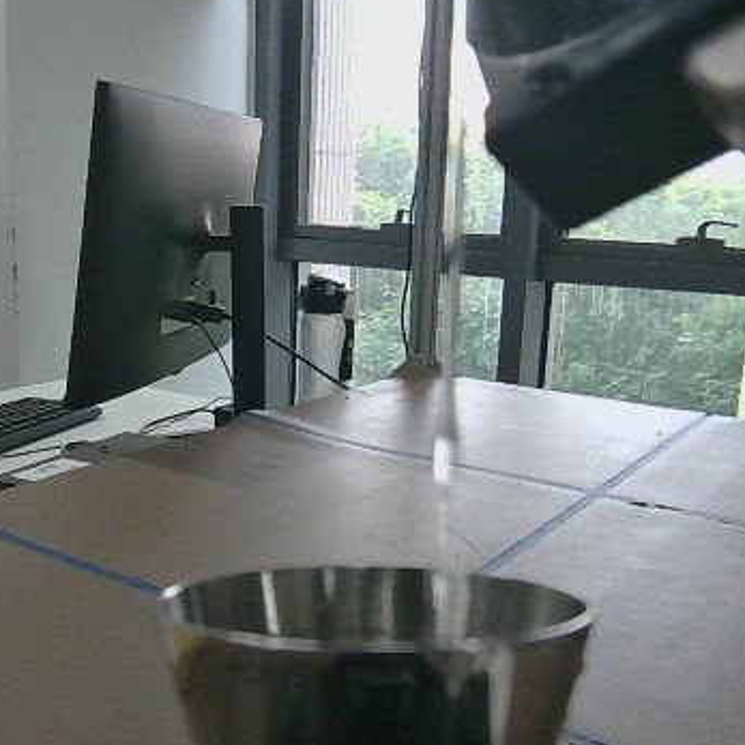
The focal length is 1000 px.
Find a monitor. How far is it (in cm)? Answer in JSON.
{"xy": [174, 159], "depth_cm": 109.2}
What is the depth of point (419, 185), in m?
1.34
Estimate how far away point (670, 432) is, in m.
1.11
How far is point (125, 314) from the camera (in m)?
1.05
